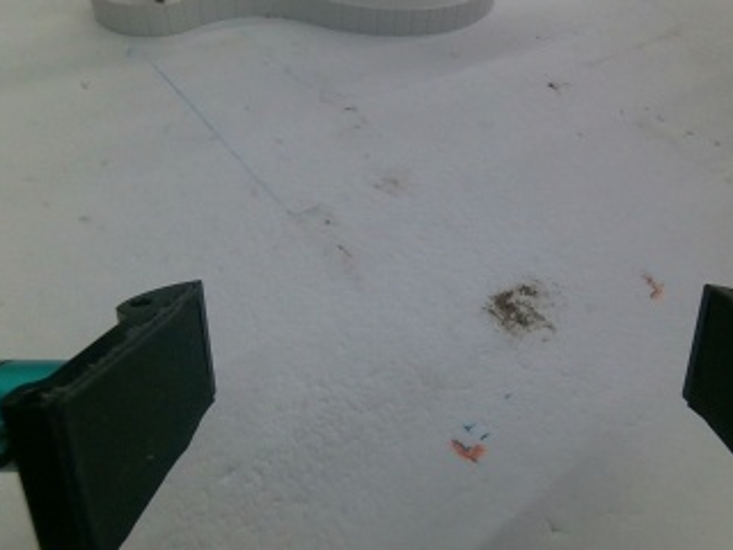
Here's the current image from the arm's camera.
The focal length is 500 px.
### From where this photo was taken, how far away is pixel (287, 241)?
18.4 centimetres

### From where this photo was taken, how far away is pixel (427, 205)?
20.1 centimetres

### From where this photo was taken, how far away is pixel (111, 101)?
23.1 centimetres

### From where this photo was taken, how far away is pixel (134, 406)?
7.4 centimetres

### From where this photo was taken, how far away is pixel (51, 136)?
21.3 centimetres

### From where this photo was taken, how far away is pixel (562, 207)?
20.5 centimetres

